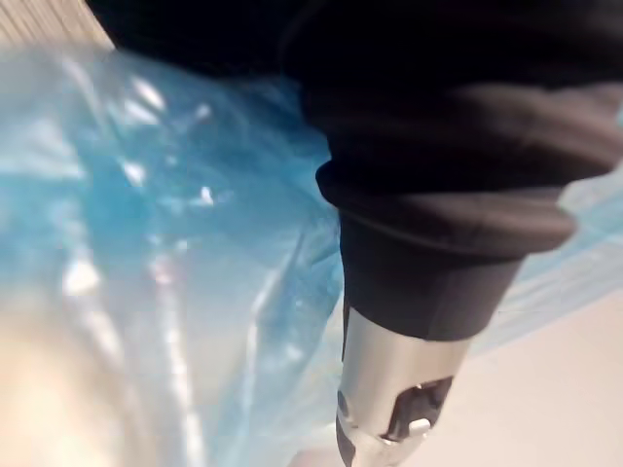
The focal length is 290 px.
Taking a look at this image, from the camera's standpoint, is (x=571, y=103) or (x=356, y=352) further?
(x=356, y=352)

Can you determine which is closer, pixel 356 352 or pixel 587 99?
pixel 587 99

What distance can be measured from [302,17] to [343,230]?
0.175ft

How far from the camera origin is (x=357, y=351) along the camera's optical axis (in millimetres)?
89

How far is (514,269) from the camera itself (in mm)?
93

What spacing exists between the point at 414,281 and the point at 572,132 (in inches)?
2.02

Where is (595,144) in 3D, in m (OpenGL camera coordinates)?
(0.059, 0.021, -0.061)

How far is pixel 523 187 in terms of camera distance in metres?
0.06

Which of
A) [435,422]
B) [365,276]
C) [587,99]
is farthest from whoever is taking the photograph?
[435,422]

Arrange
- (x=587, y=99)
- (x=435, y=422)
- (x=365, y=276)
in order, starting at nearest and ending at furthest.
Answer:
(x=587, y=99) → (x=365, y=276) → (x=435, y=422)

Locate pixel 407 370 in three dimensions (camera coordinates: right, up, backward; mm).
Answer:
(26, -37, -85)

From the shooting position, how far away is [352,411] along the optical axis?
0.321ft

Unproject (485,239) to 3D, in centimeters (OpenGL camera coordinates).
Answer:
(3.6, 0.1, -6.2)

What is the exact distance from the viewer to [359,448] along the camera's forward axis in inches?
4.36

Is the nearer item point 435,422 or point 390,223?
point 390,223

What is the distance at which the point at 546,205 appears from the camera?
0.06m

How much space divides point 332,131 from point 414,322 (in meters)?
0.06

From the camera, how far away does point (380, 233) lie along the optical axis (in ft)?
0.23

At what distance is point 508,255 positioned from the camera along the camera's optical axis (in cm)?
7.5

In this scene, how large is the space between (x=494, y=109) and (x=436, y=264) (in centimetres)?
3.5

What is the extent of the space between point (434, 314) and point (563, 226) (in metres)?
0.04

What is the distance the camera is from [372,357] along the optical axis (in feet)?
0.29

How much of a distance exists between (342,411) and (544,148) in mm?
98
